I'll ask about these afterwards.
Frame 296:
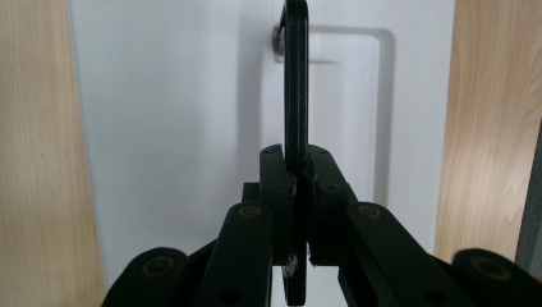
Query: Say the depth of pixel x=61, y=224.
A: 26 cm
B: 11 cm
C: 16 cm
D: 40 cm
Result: A: 26 cm
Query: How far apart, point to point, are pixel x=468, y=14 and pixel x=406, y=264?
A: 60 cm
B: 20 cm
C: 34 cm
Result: C: 34 cm
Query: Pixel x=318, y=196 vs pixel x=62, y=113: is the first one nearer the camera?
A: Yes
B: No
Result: A: Yes
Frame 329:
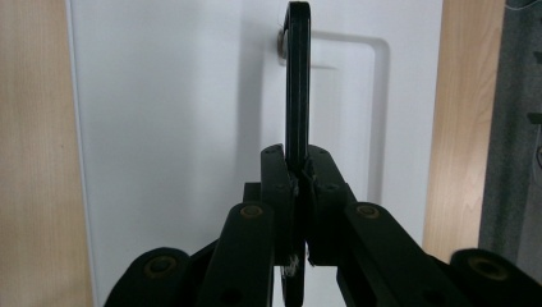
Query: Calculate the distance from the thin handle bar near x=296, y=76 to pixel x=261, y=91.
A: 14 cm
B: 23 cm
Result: B: 23 cm
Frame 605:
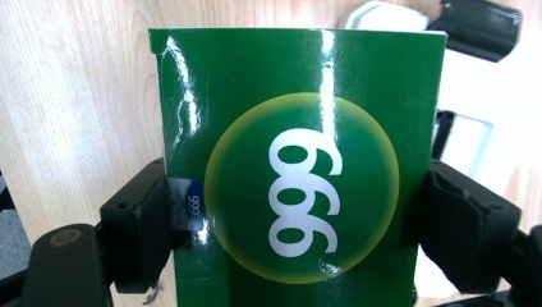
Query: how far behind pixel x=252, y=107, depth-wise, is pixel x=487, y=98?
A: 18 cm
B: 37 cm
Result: A: 18 cm
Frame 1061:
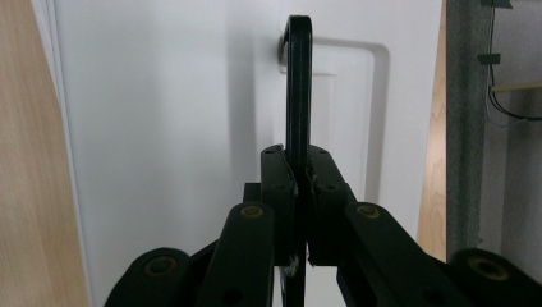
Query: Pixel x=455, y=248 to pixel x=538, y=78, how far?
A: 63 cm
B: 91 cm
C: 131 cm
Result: B: 91 cm
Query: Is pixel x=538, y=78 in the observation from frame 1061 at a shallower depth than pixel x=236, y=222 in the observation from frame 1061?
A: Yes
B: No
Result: B: No
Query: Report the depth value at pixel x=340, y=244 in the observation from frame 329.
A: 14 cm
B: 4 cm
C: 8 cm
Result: C: 8 cm
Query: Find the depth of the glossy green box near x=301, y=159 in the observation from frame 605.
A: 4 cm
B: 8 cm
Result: B: 8 cm
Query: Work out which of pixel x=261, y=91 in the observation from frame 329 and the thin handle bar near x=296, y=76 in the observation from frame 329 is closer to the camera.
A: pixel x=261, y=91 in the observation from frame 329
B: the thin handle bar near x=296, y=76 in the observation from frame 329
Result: B: the thin handle bar near x=296, y=76 in the observation from frame 329
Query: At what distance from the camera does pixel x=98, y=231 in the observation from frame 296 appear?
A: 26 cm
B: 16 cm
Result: A: 26 cm
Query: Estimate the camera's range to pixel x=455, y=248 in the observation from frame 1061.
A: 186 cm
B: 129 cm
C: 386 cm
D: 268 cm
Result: B: 129 cm
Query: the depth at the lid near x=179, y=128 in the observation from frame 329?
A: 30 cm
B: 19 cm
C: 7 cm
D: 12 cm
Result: A: 30 cm
